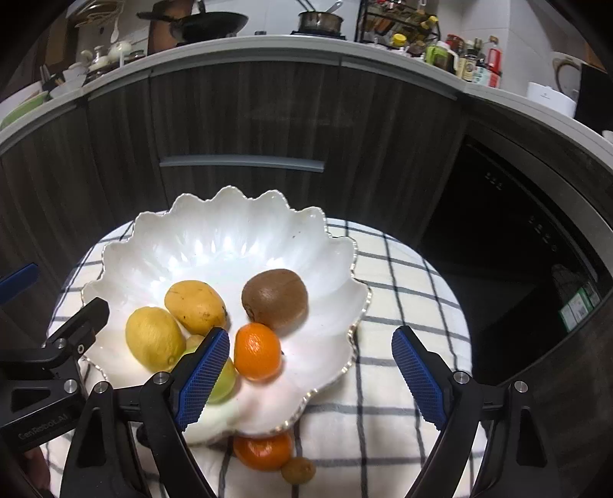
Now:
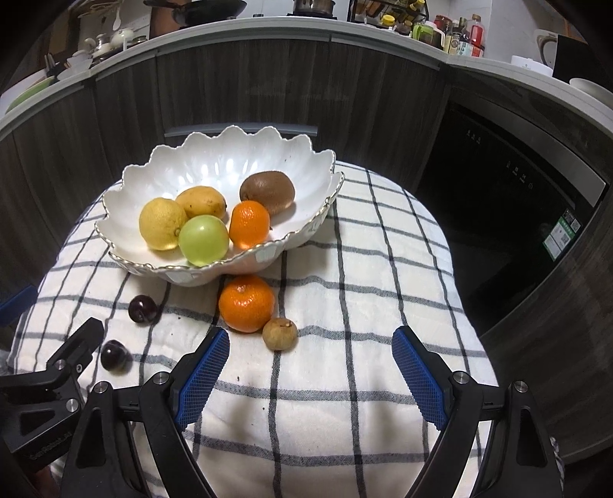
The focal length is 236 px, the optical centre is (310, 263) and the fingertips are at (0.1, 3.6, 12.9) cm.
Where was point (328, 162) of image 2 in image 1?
[347, 256]
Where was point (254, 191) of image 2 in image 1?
[260, 307]
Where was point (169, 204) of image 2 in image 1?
[155, 325]
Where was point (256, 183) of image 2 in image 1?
[261, 296]
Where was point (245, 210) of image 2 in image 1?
[252, 342]
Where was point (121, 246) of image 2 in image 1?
[106, 361]
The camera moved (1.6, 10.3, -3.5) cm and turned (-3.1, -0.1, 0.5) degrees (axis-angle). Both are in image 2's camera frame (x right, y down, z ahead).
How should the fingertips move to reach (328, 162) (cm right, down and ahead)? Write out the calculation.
Same point in image 1: (347, 256)
Lens distortion: too large to triangulate
Depth ~ 26.7 cm
Right of the camera ~ 2.1 cm
Down from the camera ~ -12.3 cm
From the fingertips = (right, down, depth) - fingertips = (2.1, -12.3, 26.7) - (0.1, 3.6, 12.9) = (2.0, -15.9, 13.8) cm
If I closed now, would that point be between the fingertips? no
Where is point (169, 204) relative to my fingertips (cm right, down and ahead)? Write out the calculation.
Same point in image 1: (155, 325)
Lens distortion: too large to triangulate
Depth ~ 19.9 cm
Right of the camera ~ -14.0 cm
Down from the camera ~ -5.9 cm
From the fingertips = (right, down, depth) - fingertips = (-14.0, -5.9, 19.9) - (0.1, 3.6, 12.9) = (-14.1, -9.5, 7.0) cm
If I closed now, would that point be between the fingertips? no
